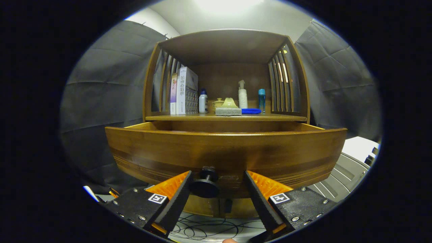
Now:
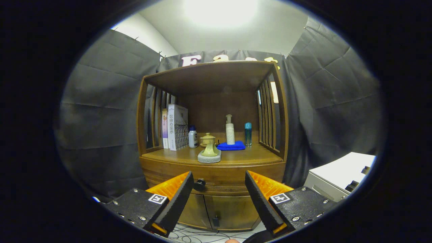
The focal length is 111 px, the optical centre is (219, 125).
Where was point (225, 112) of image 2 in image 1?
[238, 80]
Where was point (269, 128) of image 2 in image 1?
[285, 92]
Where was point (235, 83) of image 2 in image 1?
[248, 51]
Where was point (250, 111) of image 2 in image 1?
[262, 81]
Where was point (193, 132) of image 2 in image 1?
[204, 96]
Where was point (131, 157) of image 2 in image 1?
hidden
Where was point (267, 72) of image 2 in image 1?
[280, 44]
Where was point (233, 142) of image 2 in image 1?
[246, 107]
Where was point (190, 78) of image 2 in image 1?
[205, 43]
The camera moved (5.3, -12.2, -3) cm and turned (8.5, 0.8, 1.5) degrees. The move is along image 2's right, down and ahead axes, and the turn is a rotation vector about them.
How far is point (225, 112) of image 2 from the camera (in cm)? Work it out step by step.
In image 1: (238, 80)
Lens distortion: too large to triangulate
Estimated depth ≈ 68.0 cm
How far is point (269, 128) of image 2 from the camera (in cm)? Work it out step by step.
In image 1: (285, 92)
Lens distortion: too large to triangulate
Estimated depth ≈ 44.3 cm
